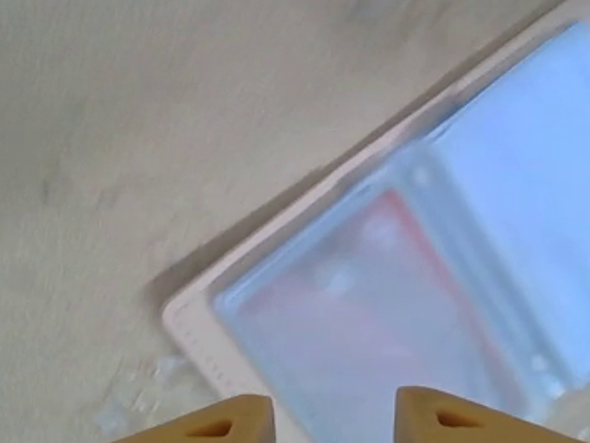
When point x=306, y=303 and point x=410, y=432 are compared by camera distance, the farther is point x=306, y=303.
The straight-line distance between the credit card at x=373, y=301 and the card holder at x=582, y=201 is 7.3 centimeters.
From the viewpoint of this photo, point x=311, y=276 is 18.1 centimeters away.
